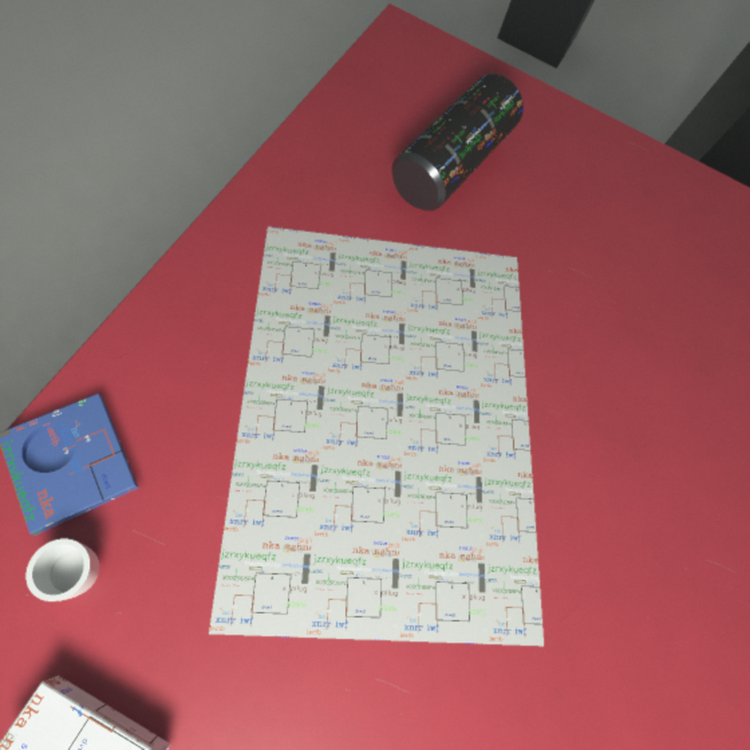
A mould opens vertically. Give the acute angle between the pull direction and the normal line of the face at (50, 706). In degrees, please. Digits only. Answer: 0
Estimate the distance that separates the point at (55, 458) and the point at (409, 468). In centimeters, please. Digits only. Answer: 23
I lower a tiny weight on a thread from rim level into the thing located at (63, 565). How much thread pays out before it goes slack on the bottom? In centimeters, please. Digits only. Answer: 2
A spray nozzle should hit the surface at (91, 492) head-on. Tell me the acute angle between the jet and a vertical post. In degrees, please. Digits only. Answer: 0
